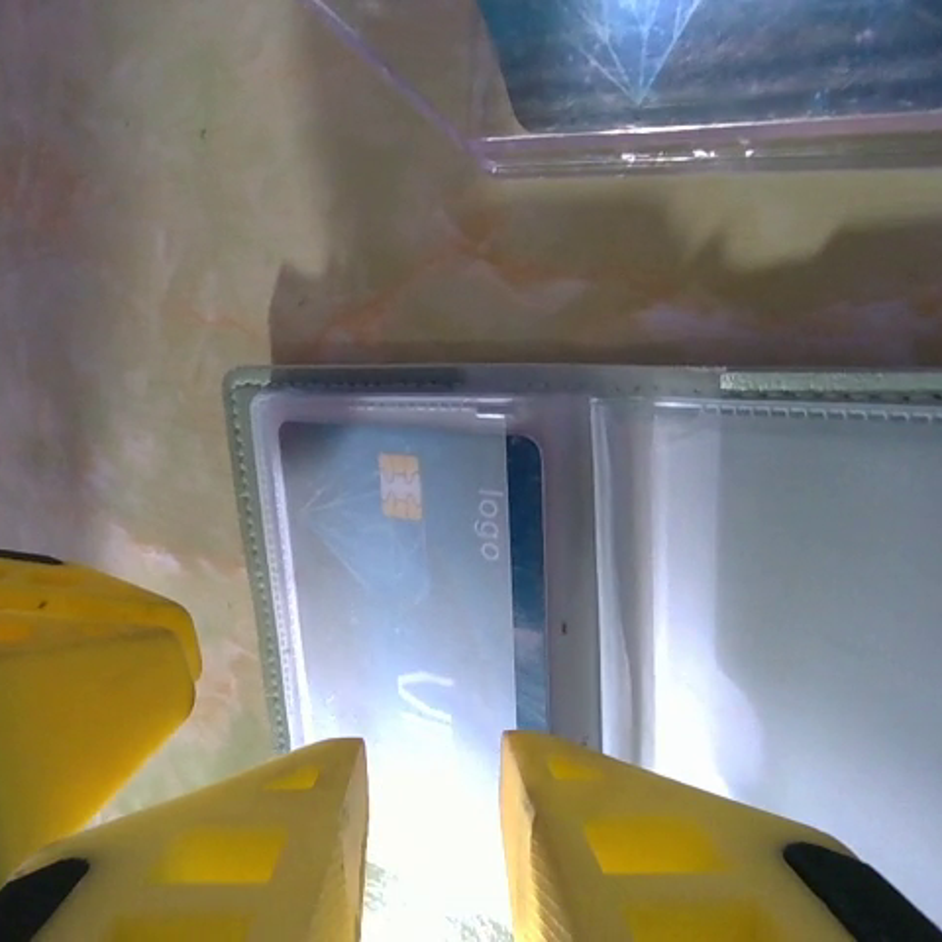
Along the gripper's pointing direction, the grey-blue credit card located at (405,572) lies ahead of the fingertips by 4.3 cm.
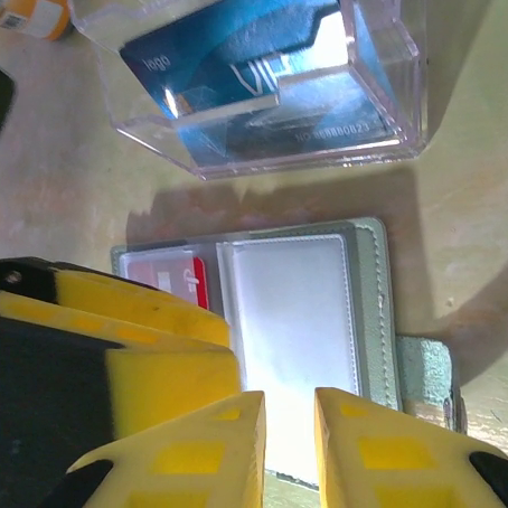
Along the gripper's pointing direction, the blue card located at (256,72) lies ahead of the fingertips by 7.7 cm.
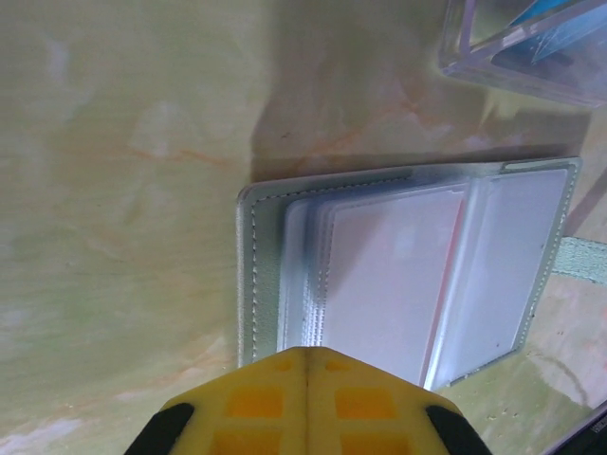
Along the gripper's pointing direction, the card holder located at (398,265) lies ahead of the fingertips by 2.7 cm.
